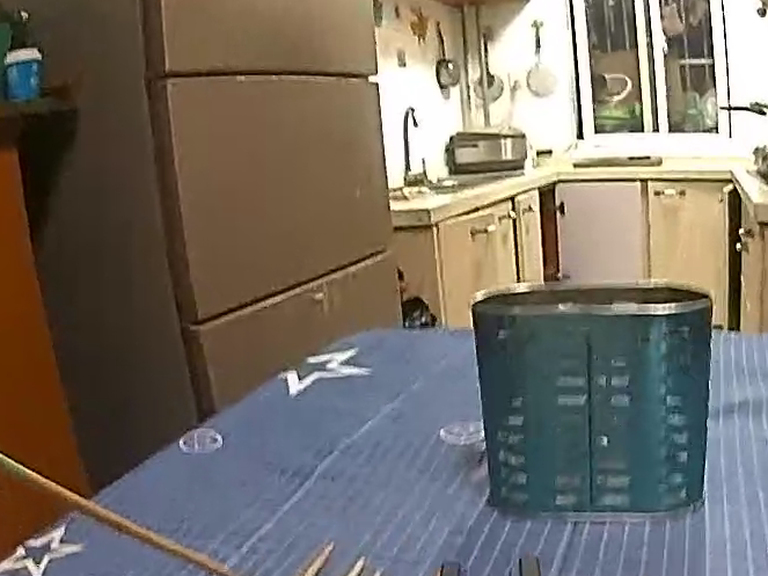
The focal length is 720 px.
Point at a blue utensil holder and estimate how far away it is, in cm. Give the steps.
Pixel: (592, 374)
Edges: (482, 398), (708, 398)
Size in pixels = 708 - 482 = 226 px
Physical size ≈ 14.4 cm
Distance from the camera = focal length * physical size / size in pixels = 720 * 14.4 / 226 = 45.9 cm
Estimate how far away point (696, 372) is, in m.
0.428
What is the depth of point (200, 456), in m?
0.610
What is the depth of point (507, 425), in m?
0.455
